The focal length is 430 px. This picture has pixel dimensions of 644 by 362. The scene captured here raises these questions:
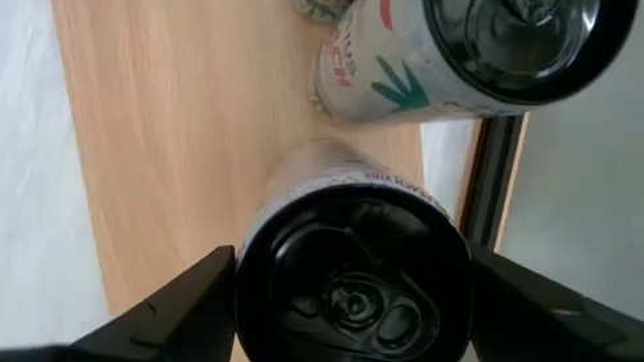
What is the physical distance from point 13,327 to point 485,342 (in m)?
0.301

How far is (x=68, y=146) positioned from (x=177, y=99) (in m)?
0.090

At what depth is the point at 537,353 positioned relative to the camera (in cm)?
7.4

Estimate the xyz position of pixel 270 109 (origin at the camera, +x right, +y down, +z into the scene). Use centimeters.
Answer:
(-2.9, -4.0, 24.4)

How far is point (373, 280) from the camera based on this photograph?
92 mm

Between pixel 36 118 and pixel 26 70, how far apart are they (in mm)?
30

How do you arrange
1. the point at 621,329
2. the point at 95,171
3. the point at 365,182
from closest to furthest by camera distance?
the point at 621,329
the point at 365,182
the point at 95,171

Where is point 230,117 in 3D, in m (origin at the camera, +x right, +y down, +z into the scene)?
(-0.052, -0.036, 0.240)

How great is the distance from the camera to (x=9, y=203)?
26.0cm

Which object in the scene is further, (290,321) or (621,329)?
(290,321)

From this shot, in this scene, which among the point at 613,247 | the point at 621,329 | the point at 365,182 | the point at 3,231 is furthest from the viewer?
the point at 613,247

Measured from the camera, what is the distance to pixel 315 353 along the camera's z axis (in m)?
0.092

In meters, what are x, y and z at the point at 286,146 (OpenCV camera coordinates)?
(-0.021, -0.020, 0.247)

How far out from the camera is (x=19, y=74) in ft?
0.841

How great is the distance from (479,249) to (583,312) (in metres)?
0.034

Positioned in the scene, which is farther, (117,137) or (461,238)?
(117,137)

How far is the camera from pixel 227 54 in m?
0.237

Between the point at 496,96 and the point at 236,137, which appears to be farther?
the point at 236,137

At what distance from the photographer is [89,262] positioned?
27.1 centimetres

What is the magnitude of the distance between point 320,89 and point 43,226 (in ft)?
0.653

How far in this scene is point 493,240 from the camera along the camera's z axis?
1.015 feet

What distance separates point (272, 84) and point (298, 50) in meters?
0.024

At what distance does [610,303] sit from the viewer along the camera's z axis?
53.16 inches
